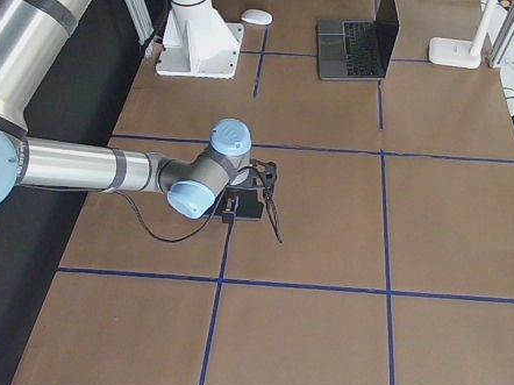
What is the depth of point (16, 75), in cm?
50.0
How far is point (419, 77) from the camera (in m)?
1.420
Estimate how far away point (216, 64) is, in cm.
143.7
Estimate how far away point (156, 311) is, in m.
0.981
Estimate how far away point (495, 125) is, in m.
1.302
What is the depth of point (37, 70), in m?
0.520
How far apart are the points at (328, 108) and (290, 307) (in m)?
0.620
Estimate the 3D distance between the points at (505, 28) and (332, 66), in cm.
55.0
